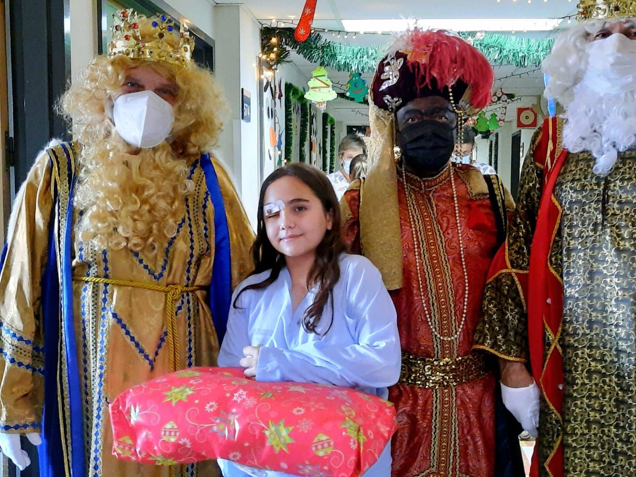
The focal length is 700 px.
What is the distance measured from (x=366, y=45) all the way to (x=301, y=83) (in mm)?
2086

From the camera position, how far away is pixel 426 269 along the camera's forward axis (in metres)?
1.81

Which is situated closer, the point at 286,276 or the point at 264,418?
the point at 264,418

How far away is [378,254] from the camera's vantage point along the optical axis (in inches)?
70.5

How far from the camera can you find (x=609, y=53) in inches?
65.4

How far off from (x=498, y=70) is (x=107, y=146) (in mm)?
5346

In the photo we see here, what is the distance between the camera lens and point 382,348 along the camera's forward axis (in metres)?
1.56

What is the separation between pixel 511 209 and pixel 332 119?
8.74m

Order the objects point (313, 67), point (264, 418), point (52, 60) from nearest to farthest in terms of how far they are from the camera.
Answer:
point (264, 418)
point (52, 60)
point (313, 67)

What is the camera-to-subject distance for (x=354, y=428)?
1.37 metres

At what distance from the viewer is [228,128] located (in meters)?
4.63

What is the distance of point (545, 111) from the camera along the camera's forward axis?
7662 millimetres

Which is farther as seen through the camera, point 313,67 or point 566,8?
point 313,67

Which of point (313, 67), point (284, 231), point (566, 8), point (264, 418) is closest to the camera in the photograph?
point (264, 418)

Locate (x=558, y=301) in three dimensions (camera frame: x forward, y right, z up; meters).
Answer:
(1.74, 0.61, -0.16)

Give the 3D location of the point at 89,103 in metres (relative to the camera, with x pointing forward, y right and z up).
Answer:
(1.84, -0.58, 0.35)

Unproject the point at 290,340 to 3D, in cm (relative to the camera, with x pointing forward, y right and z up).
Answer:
(166, -6, -24)

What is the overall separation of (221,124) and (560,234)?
3.15 ft

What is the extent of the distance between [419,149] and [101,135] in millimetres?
820

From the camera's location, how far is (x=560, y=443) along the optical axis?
5.63 ft

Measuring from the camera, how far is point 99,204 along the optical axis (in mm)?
1751

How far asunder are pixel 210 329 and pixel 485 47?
4224mm

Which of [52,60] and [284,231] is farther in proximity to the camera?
[52,60]
